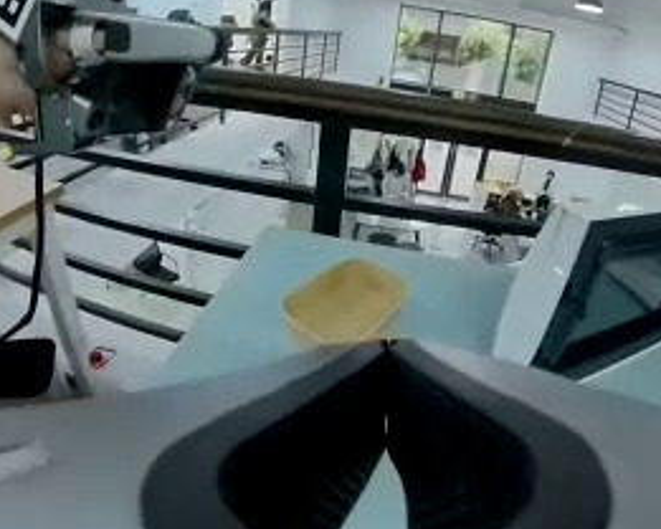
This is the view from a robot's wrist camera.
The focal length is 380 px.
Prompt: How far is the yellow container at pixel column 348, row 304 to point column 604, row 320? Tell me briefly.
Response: About 0.343 m.

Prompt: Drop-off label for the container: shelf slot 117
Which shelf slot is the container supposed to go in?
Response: The container should go in shelf slot 117.

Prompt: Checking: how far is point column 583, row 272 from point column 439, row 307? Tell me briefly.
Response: I get 0.295 m.

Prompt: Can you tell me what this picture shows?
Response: A gripper is pointed toward an open container on a table beside a dark railing, with a bright indoor space visible below and beyond.

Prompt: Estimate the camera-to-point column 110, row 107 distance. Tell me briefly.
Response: Roughly 0.265 m.

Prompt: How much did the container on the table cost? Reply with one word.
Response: Unknown

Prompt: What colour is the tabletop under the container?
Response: Light blue

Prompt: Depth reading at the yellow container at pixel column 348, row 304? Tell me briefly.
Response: Depth: 0.579 m.

